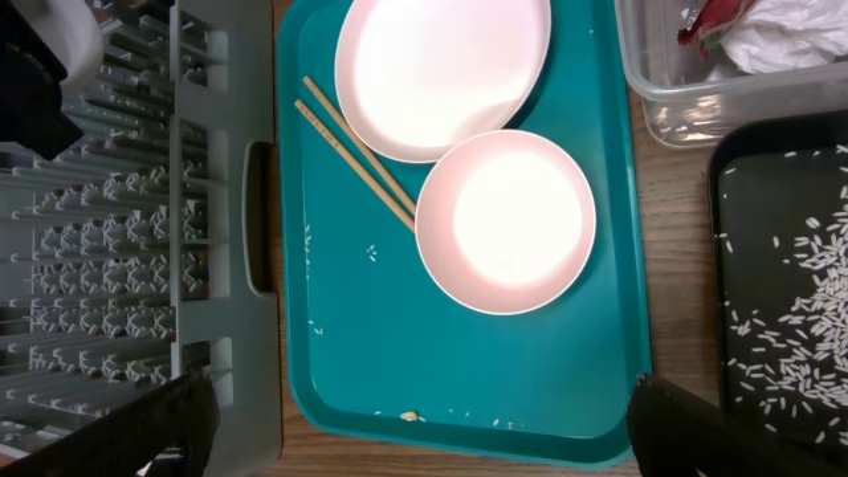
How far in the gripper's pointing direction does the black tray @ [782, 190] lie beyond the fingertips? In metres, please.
0.168 metres
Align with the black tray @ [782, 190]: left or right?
right
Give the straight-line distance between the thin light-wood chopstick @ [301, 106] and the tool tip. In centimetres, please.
37.8 centimetres
